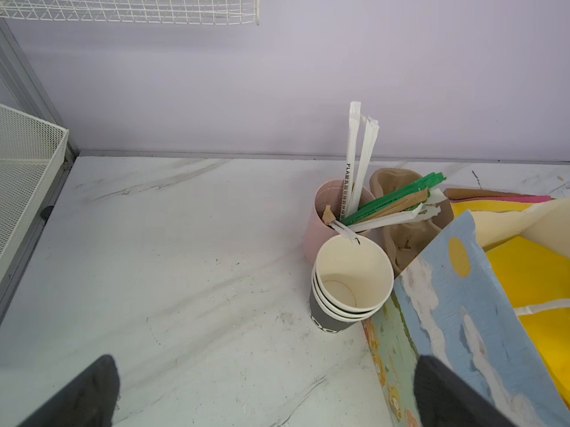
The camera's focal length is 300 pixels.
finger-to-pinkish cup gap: 38.1cm.
